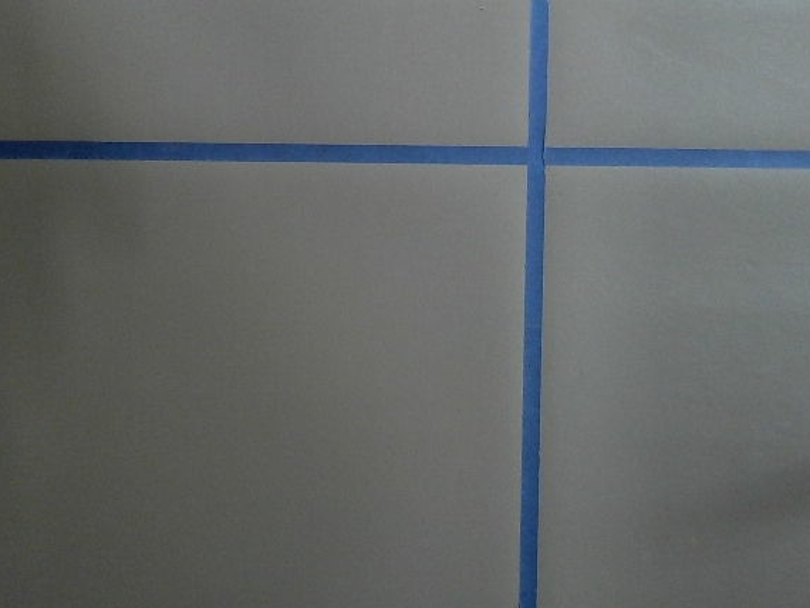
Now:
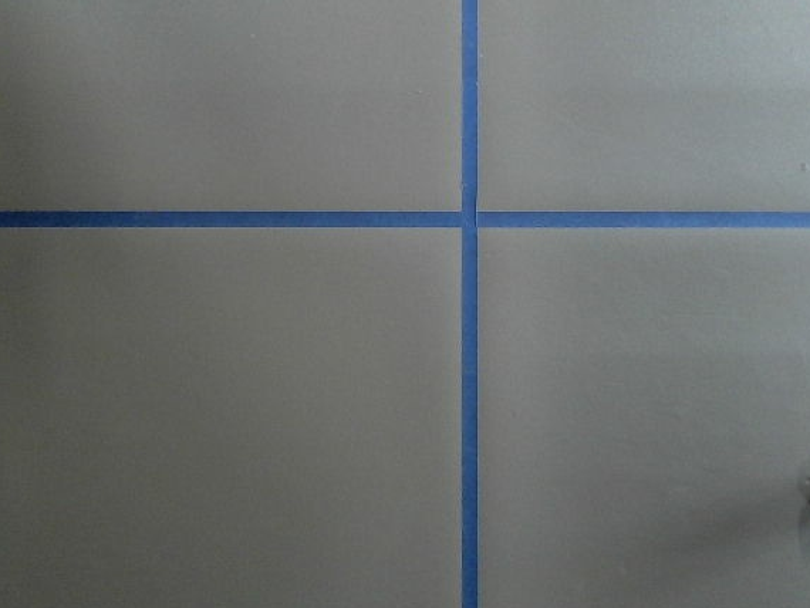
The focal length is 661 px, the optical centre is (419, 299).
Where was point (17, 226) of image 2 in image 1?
[29, 158]
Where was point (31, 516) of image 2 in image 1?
[54, 477]
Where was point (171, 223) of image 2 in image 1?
[202, 157]
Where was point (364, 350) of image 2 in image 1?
[417, 300]
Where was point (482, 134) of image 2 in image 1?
[553, 58]
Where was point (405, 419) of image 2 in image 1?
[462, 376]
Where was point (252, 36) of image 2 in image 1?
out of view
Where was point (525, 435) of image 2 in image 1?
[592, 394]
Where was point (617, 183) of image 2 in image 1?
[702, 117]
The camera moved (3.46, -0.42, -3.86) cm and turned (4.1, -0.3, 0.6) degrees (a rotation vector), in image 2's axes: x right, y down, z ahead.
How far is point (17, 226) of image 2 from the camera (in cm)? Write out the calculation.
In image 1: (29, 158)
Lens distortion: small
Without the rotation = (29, 158) rotated by (-4.1, 0.3, -0.6) degrees = (37, 211)
Shift in x = 37 - 17 = 20 px
Pixels from centre = 37 - 419 = -382 px
Depth = (focal length * move right - pixels from centre * move ahead) / shift = (661 * 3.46 - (-382) * (-3.86)) / 20 = (2287.06 - 1474.52) / 20 = 812.54 / 20 = 40.6 cm
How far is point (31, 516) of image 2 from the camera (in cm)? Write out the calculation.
In image 1: (54, 477)
Lens distortion: small
Without the rotation = (54, 477) rotated by (-4.1, 0.3, -0.6) degrees = (53, 532)
Shift in x = 53 - 31 = 22 px
Pixels from centre = 53 - 419 = -366 px
Depth = (focal length * move right - pixels from centre * move ahead) / shift = (661 * 3.46 - (-366) * (-3.86)) / 22 = (2287.06 - 1412.76) / 22 = 874.3 / 22 = 39.7 cm
